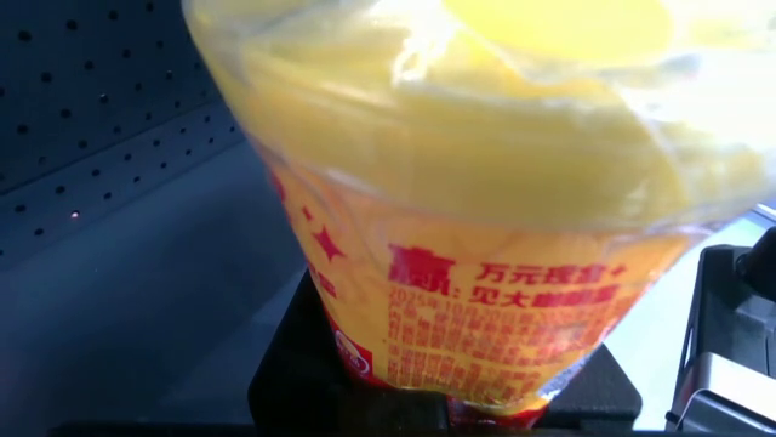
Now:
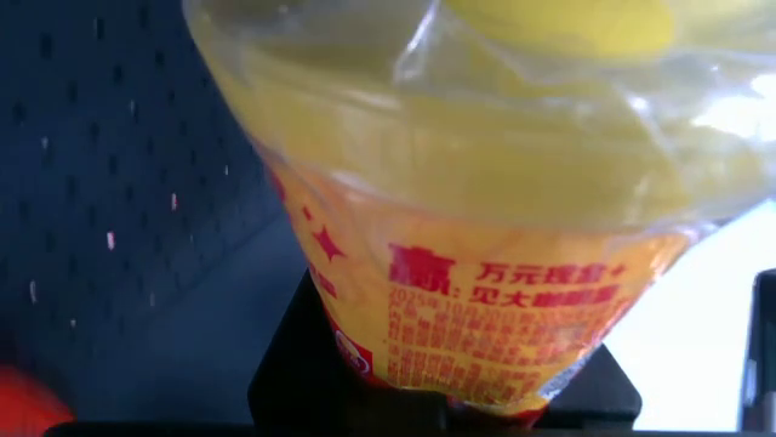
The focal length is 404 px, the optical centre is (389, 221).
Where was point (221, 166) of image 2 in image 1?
[161, 69]
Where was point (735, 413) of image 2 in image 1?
[672, 374]
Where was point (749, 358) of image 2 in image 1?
[691, 326]
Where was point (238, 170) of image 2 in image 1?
[181, 79]
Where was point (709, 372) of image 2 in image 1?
[652, 336]
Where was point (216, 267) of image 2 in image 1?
[154, 186]
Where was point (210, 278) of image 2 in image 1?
[146, 197]
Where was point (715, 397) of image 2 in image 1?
[656, 359]
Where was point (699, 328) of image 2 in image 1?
[645, 296]
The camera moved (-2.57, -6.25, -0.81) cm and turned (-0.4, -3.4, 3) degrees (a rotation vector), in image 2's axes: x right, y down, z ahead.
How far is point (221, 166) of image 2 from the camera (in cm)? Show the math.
In image 1: (161, 69)
Lens distortion: small
Without the rotation = (161, 69) rotated by (0.4, 3.4, -3) degrees = (184, 82)
Disparity in y = 82 - 166 = -84 px
Pixels from centre = 82 - 221 = -139 px
Depth = (focal length * move down - pixels from centre * move ahead) / disparity = (404 * (-6.25) - (-139) * (-0.81)) / (-84) = (-2525 - 112.59) / (-84) = -2637.59 / (-84) = 31.4 cm
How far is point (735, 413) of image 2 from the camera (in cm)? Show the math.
In image 1: (672, 374)
Lens distortion: small
Without the rotation = (672, 374) rotated by (0.4, 3.4, -3) degrees = (717, 361)
Disparity in y = 361 - 413 = -52 px
Pixels from centre = 361 - 221 = 140 px
Depth = (focal length * move down - pixels from centre * move ahead) / disparity = (404 * (-6.25) - 140 * (-0.81)) / (-52) = (-2525 - (-113.4)) / (-52) = -2411.6 / (-52) = 46.4 cm
